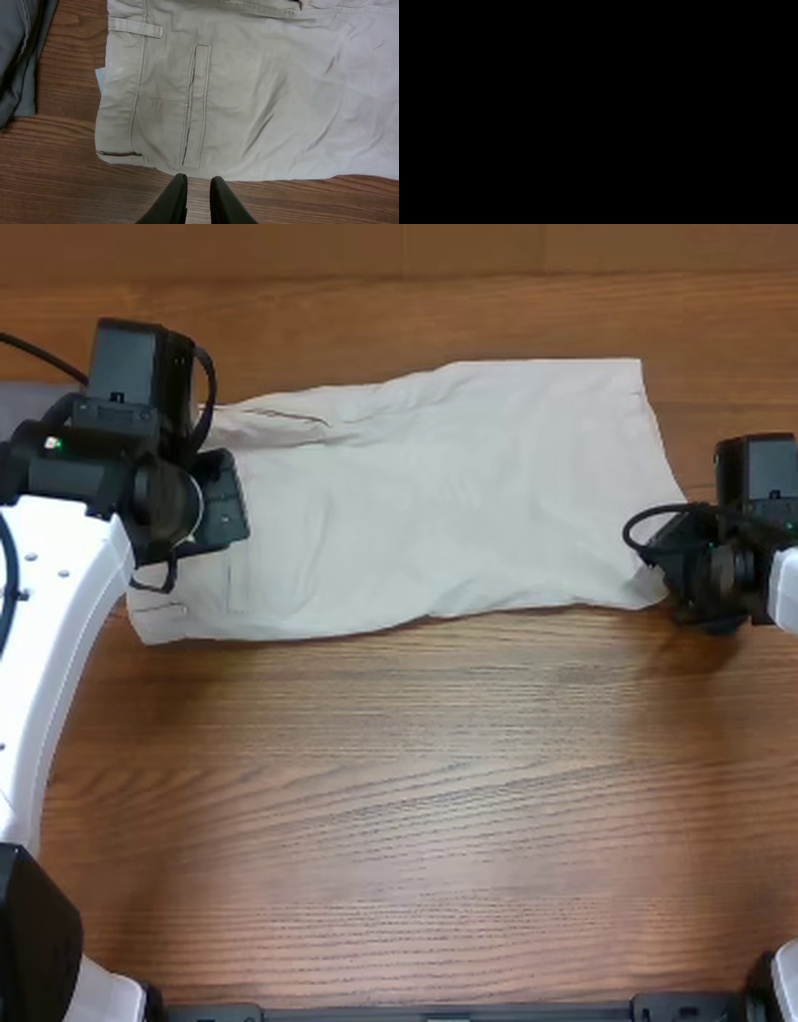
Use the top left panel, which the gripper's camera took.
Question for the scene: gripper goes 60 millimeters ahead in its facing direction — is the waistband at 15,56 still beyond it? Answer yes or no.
yes
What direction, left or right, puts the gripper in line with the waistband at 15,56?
left
